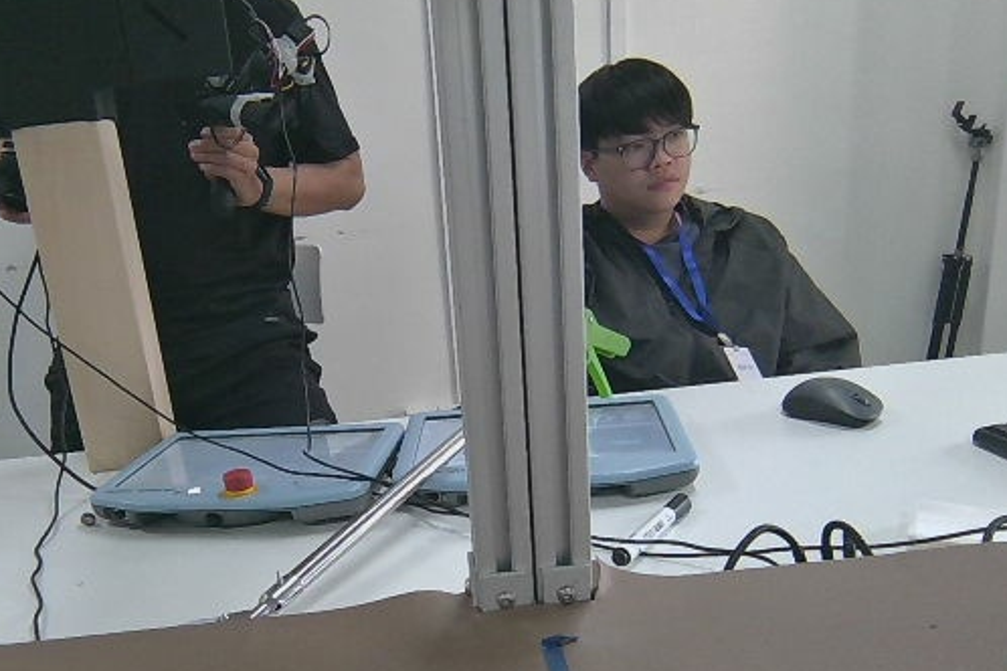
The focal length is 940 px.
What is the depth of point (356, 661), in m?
0.485
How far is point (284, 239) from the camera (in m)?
1.438
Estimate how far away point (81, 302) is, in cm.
108.3
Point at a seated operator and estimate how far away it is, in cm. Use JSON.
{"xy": [682, 249], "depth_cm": 160.6}
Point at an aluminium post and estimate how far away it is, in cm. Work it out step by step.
Pixel: (516, 292)
Edges: (453, 298), (582, 292)
Apparent size = sqrt((582 - 453)**2 + (298 - 292)**2) = 129 px
Real size ~ 6.2 cm
Distance = focal length * real size / apparent size = 940 * 6.2 / 129 = 45.2 cm
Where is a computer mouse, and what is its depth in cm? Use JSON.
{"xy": [832, 403], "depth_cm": 104.6}
